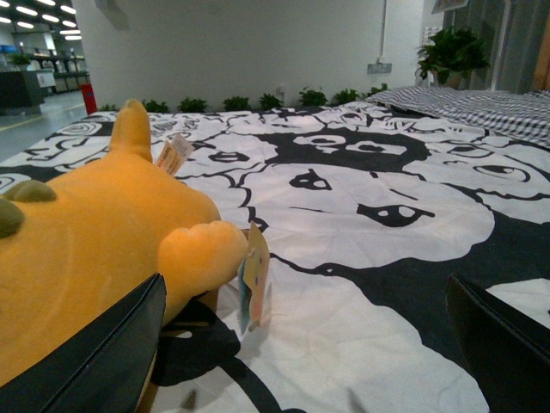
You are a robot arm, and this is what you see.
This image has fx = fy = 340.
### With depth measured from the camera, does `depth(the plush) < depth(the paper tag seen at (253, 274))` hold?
yes

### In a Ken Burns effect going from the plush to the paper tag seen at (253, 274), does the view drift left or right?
right

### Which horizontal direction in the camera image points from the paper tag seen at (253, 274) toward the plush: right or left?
left

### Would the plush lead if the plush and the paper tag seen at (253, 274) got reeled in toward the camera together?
yes

